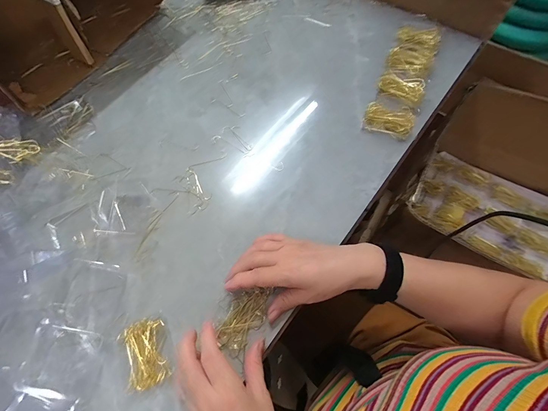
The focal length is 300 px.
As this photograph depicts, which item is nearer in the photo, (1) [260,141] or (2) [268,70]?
(1) [260,141]

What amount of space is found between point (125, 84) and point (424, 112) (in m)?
0.526

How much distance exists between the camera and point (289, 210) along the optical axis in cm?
42.3

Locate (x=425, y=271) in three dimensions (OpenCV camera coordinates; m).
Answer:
(0.175, 0.076, 0.343)

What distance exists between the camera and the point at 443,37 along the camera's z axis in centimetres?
54.0

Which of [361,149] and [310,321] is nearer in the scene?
[361,149]

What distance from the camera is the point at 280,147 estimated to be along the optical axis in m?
0.462

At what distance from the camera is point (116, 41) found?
0.605m

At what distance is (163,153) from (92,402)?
1.106 feet

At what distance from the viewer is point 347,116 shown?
0.488 metres

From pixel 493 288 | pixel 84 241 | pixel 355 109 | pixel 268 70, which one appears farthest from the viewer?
pixel 268 70

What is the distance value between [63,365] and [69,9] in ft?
1.781

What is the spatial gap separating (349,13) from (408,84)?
23.1 cm

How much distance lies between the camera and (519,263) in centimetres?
65.1

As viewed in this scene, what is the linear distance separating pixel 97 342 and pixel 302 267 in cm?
26.7

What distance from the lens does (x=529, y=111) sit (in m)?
0.594

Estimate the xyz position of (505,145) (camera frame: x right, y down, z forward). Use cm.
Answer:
(53.2, -13.7, 68.2)

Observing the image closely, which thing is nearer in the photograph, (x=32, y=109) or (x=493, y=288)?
(x=493, y=288)

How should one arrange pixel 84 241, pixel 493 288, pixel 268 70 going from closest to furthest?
pixel 493 288 < pixel 84 241 < pixel 268 70

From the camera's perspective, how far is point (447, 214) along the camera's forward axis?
70.5 cm

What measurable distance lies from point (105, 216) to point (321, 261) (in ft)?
1.037

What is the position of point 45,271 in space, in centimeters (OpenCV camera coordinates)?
(-30.4, 8.7, 39.5)

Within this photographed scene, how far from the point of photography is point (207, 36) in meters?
0.596
